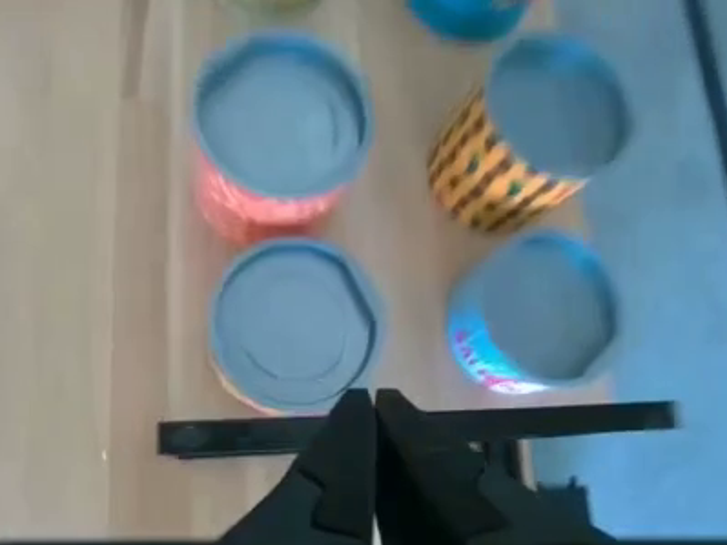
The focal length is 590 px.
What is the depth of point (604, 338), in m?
0.237
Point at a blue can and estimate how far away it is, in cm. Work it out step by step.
Location: (534, 301)
Endpoints: (447, 325), (614, 298)
Apparent size = √((614 − 447)² + (325 − 298)²) = 169 px
Actual size ≈ 6.8 cm
Distance = focal length × actual size ÷ apparent size = 590 × 6.8 ÷ 169 = 23.7 cm
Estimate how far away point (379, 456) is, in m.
0.087
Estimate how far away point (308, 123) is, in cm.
21.0
